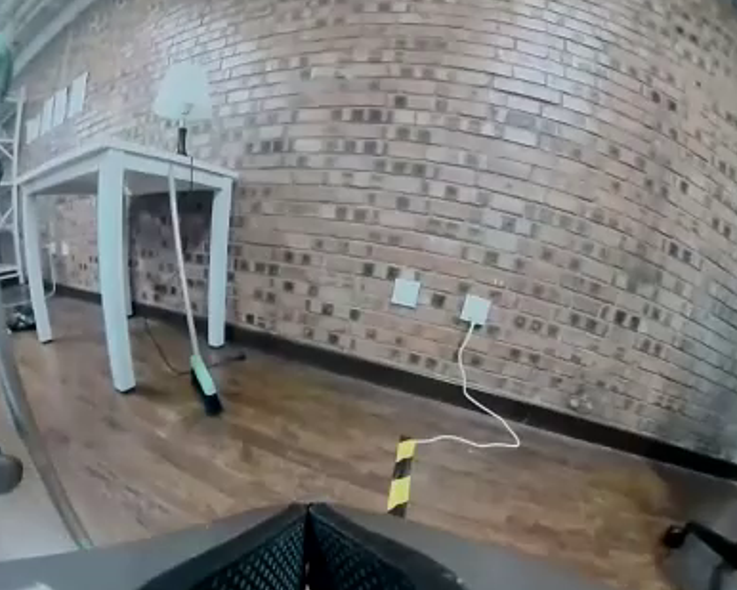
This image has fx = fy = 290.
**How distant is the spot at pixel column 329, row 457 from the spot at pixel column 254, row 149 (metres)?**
It comes to 1.187 metres.

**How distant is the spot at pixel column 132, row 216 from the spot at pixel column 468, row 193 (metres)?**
It comes to 1.628 metres.

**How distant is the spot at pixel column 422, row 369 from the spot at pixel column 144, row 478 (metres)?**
It comes to 0.982 metres.

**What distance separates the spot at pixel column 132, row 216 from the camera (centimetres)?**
128.5 centimetres, roughly.

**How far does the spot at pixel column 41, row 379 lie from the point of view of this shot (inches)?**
Roughly 23.1 inches from the viewpoint.

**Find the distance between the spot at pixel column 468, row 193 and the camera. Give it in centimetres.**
Roughly 100.5 centimetres.

